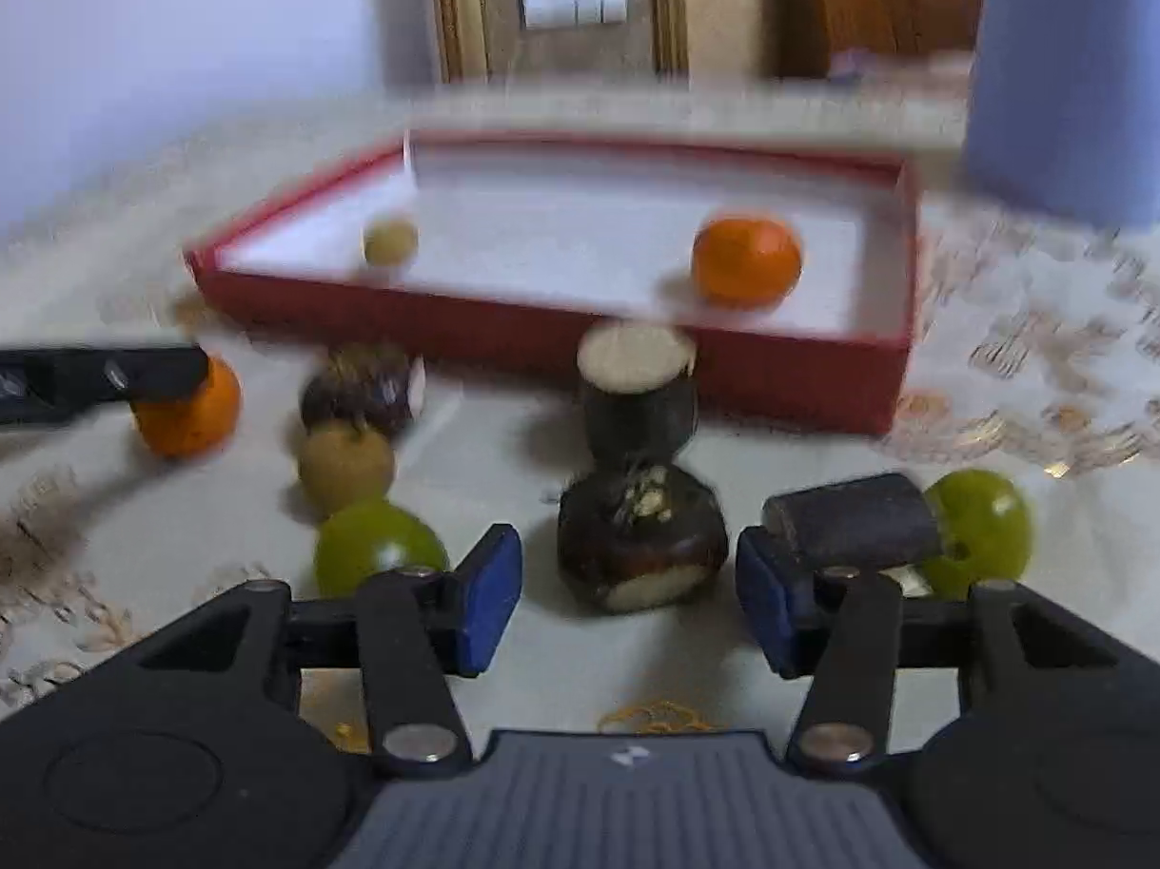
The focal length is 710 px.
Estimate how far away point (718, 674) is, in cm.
14.8
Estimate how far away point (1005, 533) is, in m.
0.142
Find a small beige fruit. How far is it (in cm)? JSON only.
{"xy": [344, 461], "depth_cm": 18.9}
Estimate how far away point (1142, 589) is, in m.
0.146
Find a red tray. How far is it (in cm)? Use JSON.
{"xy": [544, 234], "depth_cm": 36.1}
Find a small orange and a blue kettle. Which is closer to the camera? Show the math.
Small orange: pixel (745, 260), depth ≈ 26.6 cm
Blue kettle: pixel (1078, 126), depth ≈ 33.5 cm
Comparison: 26.6 < 33.5
Closer: small orange
